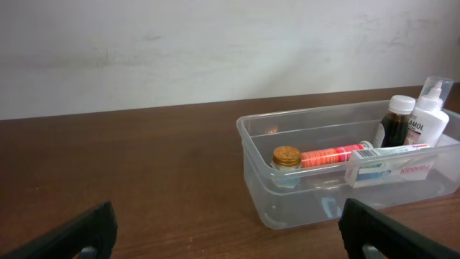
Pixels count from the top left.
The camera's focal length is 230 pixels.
Along the line the hand is pointing, how far ahead of the fingertips does the bottle located at column 393, row 125 lie (cm)? Round it. Answer in JSON.
Answer:
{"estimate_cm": 25}
What lateral offset do the fingertips have to make up to be aligned with the container located at column 315, row 129 (cm)? Round it. Answer in JSON. Use signs: + is right.
Answer:
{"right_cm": 13}
How far should the hand move laterally to line up with the bottle located at column 393, row 125 (cm)? Round it. Answer in JSON. Positive means right.
Answer:
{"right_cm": 25}
If we only count the gripper's forward direction, how far is the container located at column 315, row 129 from the fingertips (cm)? Round it. Answer in JSON.
Answer:
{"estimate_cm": 26}
